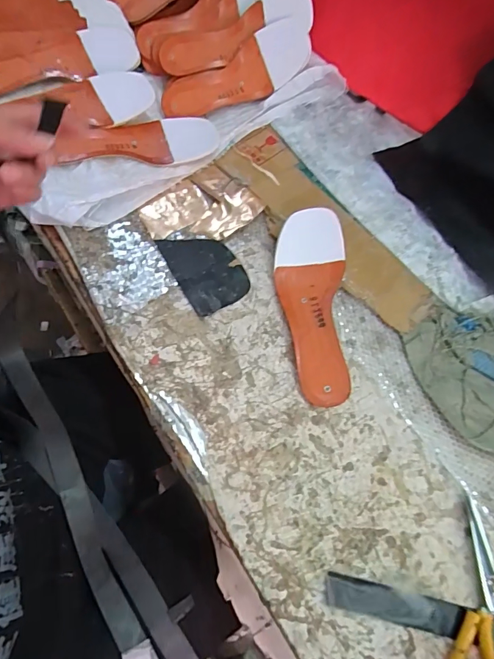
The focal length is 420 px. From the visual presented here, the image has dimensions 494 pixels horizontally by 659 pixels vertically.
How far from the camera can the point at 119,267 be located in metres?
0.47

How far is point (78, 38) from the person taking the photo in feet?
1.84

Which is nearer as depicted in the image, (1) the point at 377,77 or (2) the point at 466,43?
(2) the point at 466,43

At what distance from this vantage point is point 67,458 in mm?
395

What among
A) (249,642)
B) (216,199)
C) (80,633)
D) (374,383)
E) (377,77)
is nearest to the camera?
(80,633)

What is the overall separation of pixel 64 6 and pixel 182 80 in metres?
0.22

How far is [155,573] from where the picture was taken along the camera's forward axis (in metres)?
0.43

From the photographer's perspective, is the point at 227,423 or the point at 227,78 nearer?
the point at 227,423

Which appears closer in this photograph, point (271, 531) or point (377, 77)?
point (271, 531)

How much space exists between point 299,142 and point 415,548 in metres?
0.50

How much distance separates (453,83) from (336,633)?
646 mm

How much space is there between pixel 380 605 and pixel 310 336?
246 mm

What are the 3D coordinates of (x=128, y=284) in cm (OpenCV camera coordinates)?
(-13.8, -5.3, 45.9)

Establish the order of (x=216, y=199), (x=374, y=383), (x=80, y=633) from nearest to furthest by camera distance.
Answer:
(x=80, y=633) → (x=374, y=383) → (x=216, y=199)

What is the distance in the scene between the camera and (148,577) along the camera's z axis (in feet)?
1.36

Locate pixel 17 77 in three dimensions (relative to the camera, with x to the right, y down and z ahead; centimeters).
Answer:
(-33.2, -36.5, 53.9)

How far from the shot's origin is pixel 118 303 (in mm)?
449

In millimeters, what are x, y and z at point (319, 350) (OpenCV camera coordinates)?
(75, 20, 467)

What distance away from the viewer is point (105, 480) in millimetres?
454

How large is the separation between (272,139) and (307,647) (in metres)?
0.56

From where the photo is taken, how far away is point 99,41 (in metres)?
0.57

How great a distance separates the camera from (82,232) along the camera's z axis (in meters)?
0.47

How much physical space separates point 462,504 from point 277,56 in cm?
59.3
